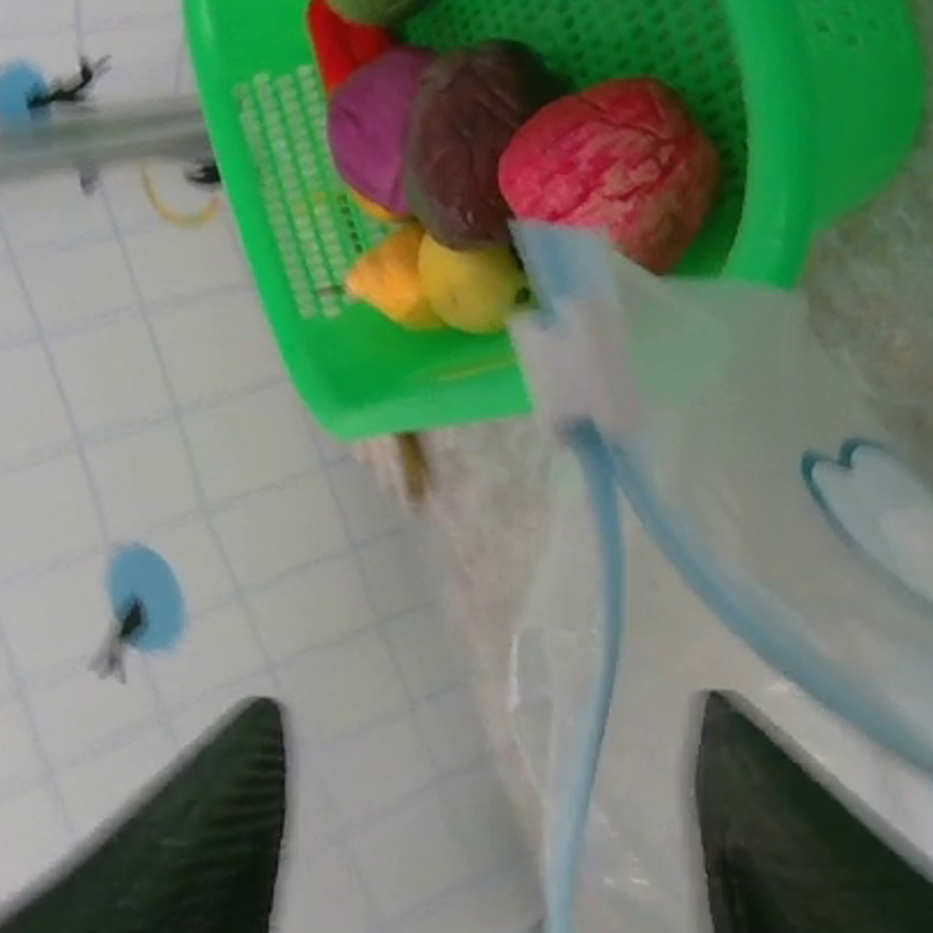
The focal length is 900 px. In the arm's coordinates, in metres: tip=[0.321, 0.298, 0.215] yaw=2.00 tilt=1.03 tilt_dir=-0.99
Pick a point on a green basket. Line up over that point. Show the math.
Green basket: at (761, 5)
Where the gripper would land: right of the picture
Offset right in the picture ≈ -0.083 m
Offset up in the picture ≈ 0.052 m
Picture right, in the arm's axes = (cos(yaw), sin(yaw)) = (cos(2.00), sin(2.00)) = (-0.416, 0.909)
Picture up, in the arm's axes = (-sin(yaw), cos(yaw)) = (-0.909, -0.416)
Move = offset right × picture right + offset up × picture up = -0.083 × (-0.416, 0.909) + 0.052 × (-0.909, -0.416) = (-0.013, -0.097) m
Goal = tip + move = (0.321, 0.298) + (-0.013, -0.097) = (0.308, 0.201) m
Length of the move = √((-0.013)² + (-0.097)²) = 0.098 m
Lined up already (within 0.02 m)? 0.098 ≥ 0.02, so no
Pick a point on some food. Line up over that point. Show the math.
Food: at (617, 159)
Where the gripper would land: right of the picture
Offset right in the picture ≈ -0.159 m
Offset up in the picture ≈ -0.003 m
Picture right, in the arm's axes = (cos(yaw), sin(yaw)) = (cos(2.00), sin(2.00)) = (-0.416, 0.909)
Picture up, in the arm's axes = (-sin(yaw), cos(yaw)) = (-0.909, -0.416)
Move = offset right × picture right + offset up × picture up = -0.159 × (-0.416, 0.909) + (-0.003) × (-0.909, -0.416) = (0.069, -0.143) m
Goal = tip + move = (0.321, 0.298) + (0.069, -0.143) = (0.390, 0.155) m
Length of the move = √(0.069² + (-0.143)²) = 0.159 m
Lined up already (within 0.02 m)? 0.159 ≥ 0.02, so no
